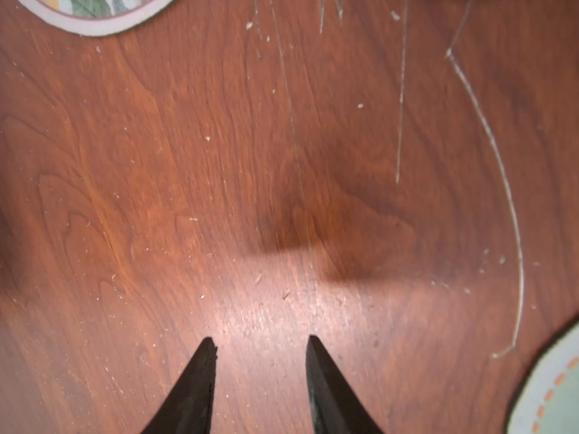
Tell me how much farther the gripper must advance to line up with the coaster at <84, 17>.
To be level with the coaster at <84, 17>, the gripper must still advance 3.2in.
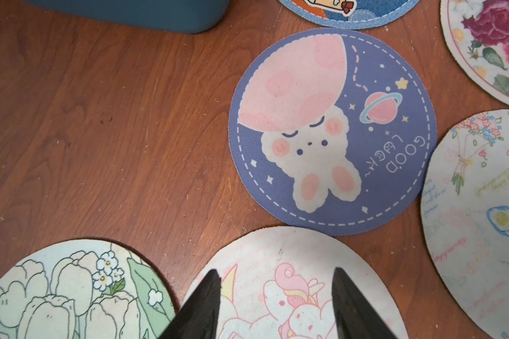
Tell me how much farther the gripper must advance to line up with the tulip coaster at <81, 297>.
To be level with the tulip coaster at <81, 297>, the gripper must still advance 1.6in.
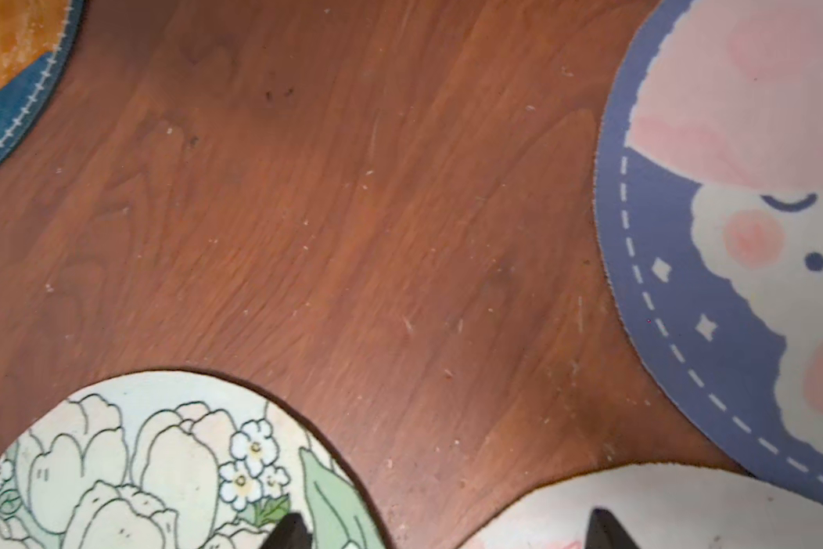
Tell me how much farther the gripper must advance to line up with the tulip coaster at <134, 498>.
To be level with the tulip coaster at <134, 498>, the gripper must still advance 2.4in.
